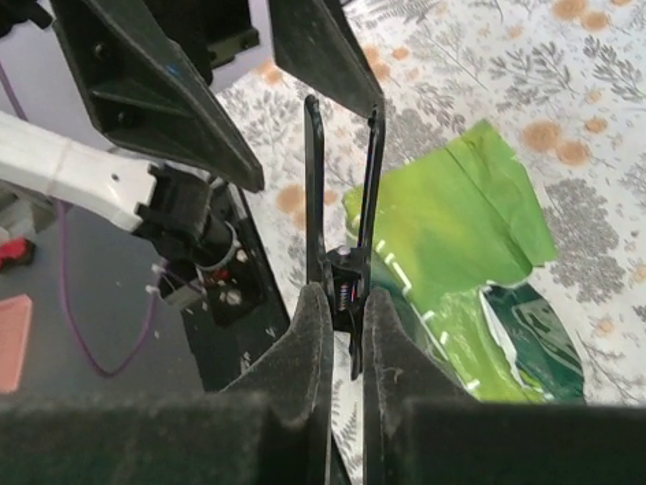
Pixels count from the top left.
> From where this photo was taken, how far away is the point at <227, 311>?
25.5in
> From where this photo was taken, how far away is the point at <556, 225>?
20.1in
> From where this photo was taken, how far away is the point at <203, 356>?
25.1in
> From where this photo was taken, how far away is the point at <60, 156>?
21.0in
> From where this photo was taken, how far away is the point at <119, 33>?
7.4in
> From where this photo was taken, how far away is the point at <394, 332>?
4.3in
